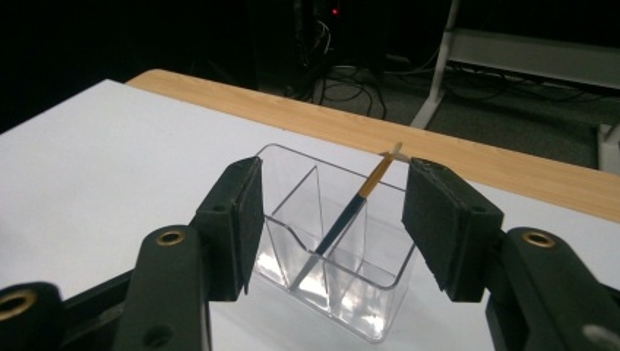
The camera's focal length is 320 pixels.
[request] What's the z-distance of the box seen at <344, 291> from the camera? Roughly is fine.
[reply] 200 mm
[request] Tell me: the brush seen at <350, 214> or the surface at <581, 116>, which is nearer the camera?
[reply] the brush seen at <350, 214>
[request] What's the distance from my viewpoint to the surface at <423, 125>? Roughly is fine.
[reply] 1517 mm
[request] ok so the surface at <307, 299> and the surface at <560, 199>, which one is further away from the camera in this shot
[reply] the surface at <560, 199>
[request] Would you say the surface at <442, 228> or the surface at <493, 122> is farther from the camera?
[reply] the surface at <493, 122>
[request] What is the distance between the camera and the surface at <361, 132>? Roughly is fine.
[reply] 451 mm
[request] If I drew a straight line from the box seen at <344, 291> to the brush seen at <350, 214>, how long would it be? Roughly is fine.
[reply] 49 mm
